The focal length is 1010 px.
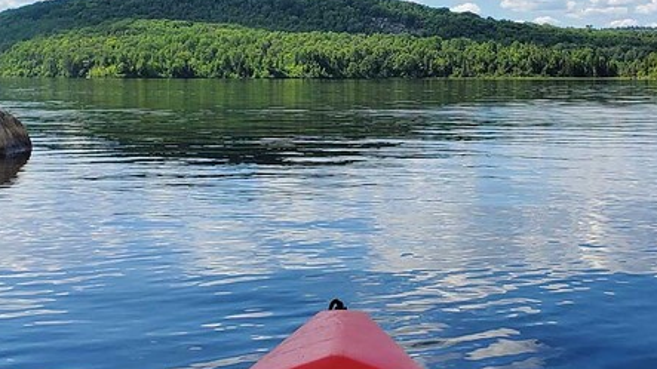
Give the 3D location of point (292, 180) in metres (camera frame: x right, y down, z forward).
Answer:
(-0.78, -0.11, 22.85)

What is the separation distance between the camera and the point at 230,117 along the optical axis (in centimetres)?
5101

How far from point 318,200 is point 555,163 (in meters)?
9.20

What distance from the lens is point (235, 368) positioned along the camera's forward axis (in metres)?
8.80

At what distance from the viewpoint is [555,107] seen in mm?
61097

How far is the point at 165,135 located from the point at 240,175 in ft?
49.8

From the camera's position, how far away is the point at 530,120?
47.0 meters

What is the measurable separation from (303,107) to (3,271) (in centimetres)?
5097

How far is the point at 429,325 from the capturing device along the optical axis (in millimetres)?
10170

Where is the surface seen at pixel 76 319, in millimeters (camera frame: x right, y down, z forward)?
(-2576, 1382, 10624)

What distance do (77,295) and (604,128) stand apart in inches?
1283

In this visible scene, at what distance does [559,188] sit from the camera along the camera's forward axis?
20.9 m

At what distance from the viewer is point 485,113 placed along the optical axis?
5490cm

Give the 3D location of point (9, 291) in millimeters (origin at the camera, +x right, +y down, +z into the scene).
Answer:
(-3688, 1233, 12057)

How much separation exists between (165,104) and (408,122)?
1064 inches

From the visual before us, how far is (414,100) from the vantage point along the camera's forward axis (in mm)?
77101

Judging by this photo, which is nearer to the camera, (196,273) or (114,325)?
(114,325)

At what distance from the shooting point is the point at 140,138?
36749mm

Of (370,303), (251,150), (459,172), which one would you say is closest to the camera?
(370,303)

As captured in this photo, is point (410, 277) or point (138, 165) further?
point (138, 165)

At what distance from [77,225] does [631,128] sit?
29.4 meters

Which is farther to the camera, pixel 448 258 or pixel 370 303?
pixel 448 258

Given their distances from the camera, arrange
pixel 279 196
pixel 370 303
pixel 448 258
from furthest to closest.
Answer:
pixel 279 196
pixel 448 258
pixel 370 303
